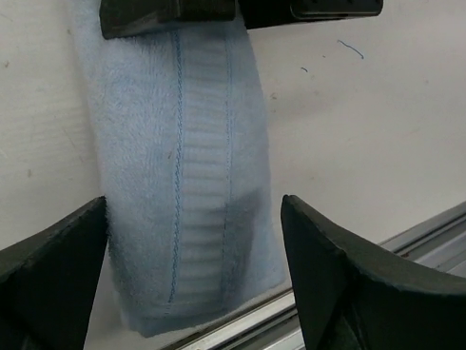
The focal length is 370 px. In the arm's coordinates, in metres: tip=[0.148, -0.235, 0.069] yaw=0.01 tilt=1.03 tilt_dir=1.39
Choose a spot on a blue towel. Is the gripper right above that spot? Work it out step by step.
Blue towel: pixel (176, 100)
Going straight down, the gripper lands at: (196, 203)
Offset right in the picture ≈ -0.013 m
Offset up in the picture ≈ 0.037 m
Picture right, in the arm's axes = (cos(yaw), sin(yaw)) = (cos(0.01), sin(0.01)) = (1.000, 0.010)
Picture up, in the arm's axes = (-sin(yaw), cos(yaw)) = (-0.010, 1.000)
Move = offset right × picture right + offset up × picture up = -0.013 × (1.000, 0.010) + 0.037 × (-0.010, 1.000) = (-0.013, 0.037) m
New position = tip + move = (0.148, -0.235) + (-0.013, 0.037) = (0.135, -0.198) m
Length of the move = √((-0.013)² + 0.037²) = 0.039 m
Lined up (within 0.02 m)? 0.039 ≥ 0.02, so no
